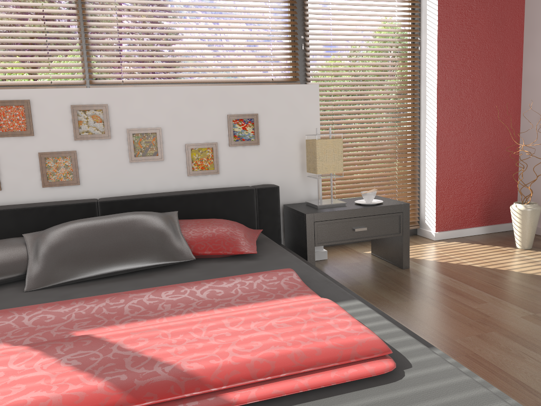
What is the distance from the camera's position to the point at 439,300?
2448 millimetres

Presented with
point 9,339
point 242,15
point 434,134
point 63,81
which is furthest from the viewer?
point 434,134

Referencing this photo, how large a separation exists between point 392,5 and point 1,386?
11.3 feet

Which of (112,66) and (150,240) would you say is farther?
(112,66)

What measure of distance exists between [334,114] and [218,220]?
1.51 m

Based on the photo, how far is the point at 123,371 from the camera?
1126mm

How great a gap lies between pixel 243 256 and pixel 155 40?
1669mm

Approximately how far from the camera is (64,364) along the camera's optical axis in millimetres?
1181

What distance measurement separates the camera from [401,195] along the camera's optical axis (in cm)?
374

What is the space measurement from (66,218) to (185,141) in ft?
2.69

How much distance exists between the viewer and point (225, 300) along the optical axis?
164 centimetres

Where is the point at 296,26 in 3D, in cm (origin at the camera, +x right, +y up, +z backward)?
(19, 125, -333)

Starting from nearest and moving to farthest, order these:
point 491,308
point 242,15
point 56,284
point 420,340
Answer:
point 420,340 → point 56,284 → point 491,308 → point 242,15

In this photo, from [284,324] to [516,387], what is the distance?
2.95 ft

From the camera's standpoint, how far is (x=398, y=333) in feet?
4.53

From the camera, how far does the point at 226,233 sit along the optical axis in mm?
2333

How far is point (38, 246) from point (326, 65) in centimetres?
228

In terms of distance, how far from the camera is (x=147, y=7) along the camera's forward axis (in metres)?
2.99

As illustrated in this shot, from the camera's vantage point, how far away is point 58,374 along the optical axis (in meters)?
1.13

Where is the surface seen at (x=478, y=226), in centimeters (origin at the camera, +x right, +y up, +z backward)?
(169, -19, -380)

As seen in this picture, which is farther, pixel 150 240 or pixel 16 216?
pixel 16 216

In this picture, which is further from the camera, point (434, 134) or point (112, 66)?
point (434, 134)

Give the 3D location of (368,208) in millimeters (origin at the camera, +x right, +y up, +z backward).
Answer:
(595, -30, -2846)
